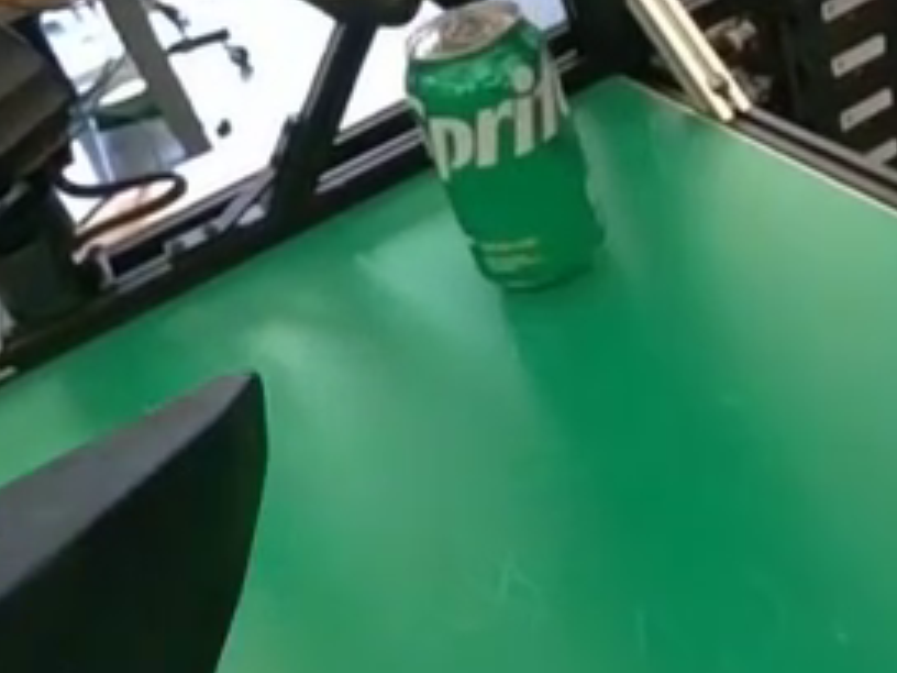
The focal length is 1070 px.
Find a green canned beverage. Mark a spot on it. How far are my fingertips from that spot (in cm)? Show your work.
Where the fingertips would meet: at (617, 422), depth ≈ 11.0 cm
Green canned beverage: at (509, 143), depth ≈ 48.1 cm
Ahead = object depth - fingertip depth = 48.1 - 11.0 = 37.1 cm
Right of the fingertips ≈ -1.4 cm
Down from the fingertips ≈ -6.0 cm
Distance = √(ahead² + right² + down²) = √(37.1² + (-1.4)² + (-6.0)²) = 37.6 cm
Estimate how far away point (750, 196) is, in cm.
54.0
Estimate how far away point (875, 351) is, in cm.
41.9
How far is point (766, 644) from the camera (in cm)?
32.4
